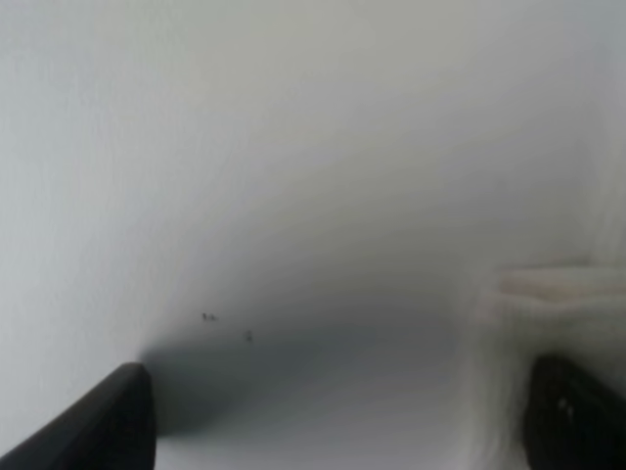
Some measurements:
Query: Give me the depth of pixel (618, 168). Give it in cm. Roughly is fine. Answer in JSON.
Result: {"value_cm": 11}
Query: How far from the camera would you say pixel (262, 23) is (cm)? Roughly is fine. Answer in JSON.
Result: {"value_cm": 11}
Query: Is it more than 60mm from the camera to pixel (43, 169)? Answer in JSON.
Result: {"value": true}
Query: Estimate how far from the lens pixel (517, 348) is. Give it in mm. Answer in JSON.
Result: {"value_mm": 119}
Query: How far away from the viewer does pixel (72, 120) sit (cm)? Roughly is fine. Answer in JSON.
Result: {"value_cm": 11}
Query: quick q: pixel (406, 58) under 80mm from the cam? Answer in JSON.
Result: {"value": false}
